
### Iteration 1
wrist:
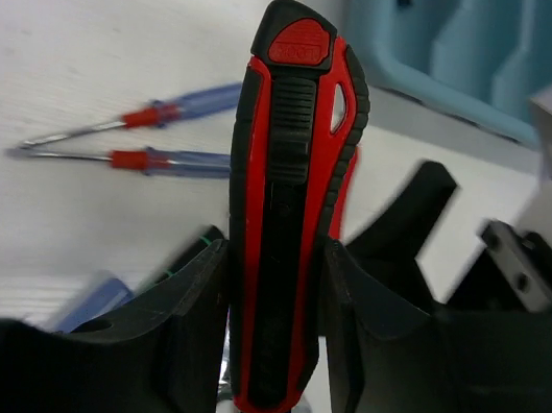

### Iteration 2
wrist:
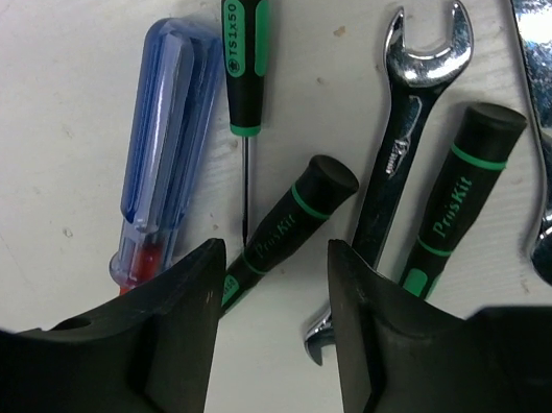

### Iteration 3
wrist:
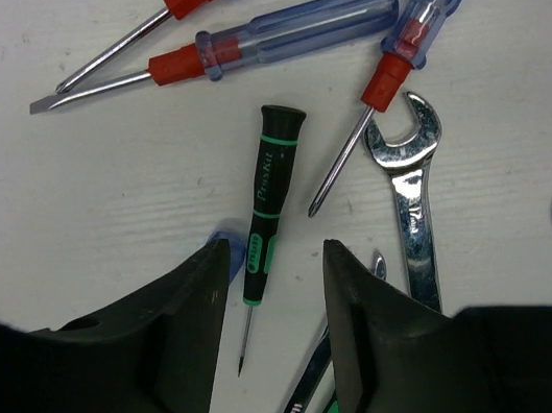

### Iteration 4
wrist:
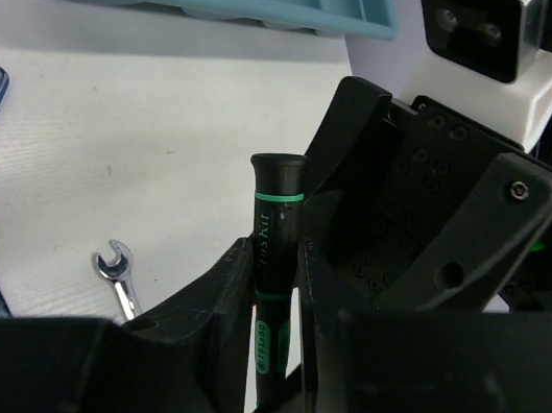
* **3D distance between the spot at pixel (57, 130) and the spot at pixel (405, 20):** 55.6 cm
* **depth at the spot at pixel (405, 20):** 63.8 cm
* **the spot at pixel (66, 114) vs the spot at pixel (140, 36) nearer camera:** the spot at pixel (66, 114)
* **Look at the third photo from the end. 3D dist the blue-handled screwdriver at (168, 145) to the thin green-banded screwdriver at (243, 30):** 4.1 cm
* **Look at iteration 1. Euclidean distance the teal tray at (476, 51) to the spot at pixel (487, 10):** 5.2 cm
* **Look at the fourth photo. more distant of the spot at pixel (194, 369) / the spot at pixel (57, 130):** the spot at pixel (57, 130)
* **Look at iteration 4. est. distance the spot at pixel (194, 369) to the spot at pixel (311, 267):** 6.2 cm
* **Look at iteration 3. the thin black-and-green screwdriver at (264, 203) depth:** 18.4 cm
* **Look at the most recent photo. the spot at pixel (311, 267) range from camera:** 11.0 cm
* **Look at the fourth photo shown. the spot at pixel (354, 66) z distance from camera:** 69.6 cm
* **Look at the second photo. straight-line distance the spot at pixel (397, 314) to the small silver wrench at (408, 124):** 6.6 cm
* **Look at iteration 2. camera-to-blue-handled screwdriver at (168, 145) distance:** 12.7 cm
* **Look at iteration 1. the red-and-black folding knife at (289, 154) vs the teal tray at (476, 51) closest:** the red-and-black folding knife
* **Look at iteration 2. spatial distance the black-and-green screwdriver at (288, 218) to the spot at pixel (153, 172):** 4.6 cm
